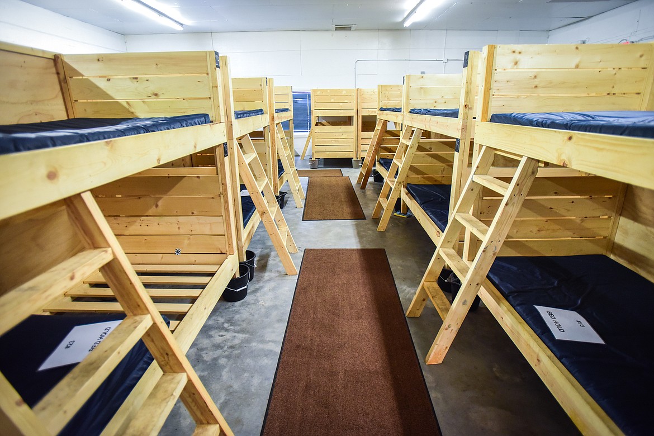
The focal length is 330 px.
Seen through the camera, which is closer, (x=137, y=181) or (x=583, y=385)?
(x=583, y=385)

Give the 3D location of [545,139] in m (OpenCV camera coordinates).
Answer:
(0.85, -0.31, 1.31)

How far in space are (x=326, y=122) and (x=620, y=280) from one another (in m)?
7.23

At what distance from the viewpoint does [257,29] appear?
8.61m

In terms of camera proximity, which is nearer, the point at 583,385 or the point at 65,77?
the point at 583,385

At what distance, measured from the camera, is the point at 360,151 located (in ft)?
25.0

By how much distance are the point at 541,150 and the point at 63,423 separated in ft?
5.64

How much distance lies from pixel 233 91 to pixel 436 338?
11.5ft

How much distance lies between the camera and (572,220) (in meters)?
2.22

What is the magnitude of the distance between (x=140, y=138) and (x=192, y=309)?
96 centimetres

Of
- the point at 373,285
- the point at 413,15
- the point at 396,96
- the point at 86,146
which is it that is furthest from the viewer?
the point at 413,15

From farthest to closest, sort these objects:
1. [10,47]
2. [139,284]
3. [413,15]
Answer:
[413,15] > [10,47] > [139,284]

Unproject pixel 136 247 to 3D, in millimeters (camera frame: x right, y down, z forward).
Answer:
(-1431, 224, 2506)

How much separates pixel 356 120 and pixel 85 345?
22.3 ft

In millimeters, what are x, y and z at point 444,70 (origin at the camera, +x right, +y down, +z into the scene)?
(3306, -4154, 9391)

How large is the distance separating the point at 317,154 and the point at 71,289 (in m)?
5.98

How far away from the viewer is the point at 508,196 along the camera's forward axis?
5.13ft

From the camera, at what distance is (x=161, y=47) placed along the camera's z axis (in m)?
9.11

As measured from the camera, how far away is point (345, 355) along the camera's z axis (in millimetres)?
1987

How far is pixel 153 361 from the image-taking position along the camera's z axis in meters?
1.31

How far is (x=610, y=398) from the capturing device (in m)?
1.13

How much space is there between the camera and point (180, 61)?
210 cm

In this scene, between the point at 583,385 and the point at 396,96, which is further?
the point at 396,96
